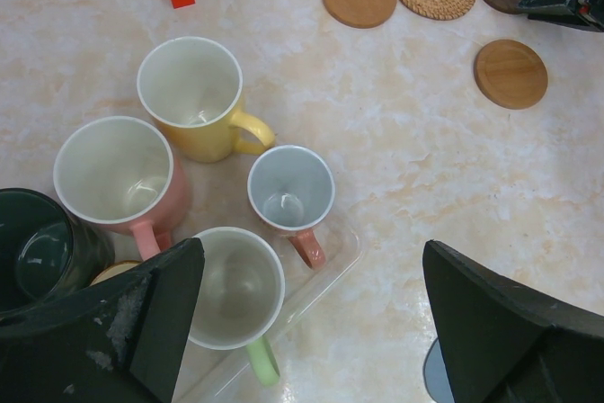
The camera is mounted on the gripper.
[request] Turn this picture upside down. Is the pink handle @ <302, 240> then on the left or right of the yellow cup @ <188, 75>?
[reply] left
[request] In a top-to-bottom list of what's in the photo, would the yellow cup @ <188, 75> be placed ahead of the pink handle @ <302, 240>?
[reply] yes
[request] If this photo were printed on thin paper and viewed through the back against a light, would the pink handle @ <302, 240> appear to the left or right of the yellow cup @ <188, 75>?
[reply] left
